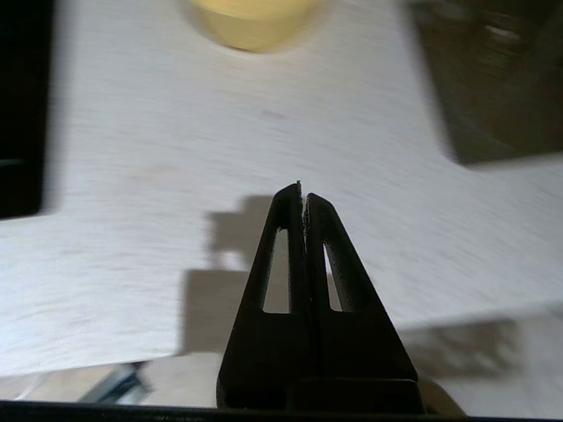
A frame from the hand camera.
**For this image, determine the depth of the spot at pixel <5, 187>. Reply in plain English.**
About 28.3 cm from the camera.

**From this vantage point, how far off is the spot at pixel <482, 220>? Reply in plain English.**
Depth: 28.3 cm.

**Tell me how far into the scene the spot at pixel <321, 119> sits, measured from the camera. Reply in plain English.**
31.6 cm from the camera.

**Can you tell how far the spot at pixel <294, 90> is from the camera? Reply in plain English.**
Roughly 32.6 cm from the viewpoint.

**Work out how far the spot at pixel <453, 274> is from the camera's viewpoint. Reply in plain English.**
I'd estimate 26.8 cm.

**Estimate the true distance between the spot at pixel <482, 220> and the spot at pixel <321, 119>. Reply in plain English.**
It's about 14.4 cm.

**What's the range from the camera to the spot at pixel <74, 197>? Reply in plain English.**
Looks like 28.5 cm.

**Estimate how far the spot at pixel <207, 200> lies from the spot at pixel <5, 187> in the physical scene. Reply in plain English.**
That's roughly 15.8 cm.

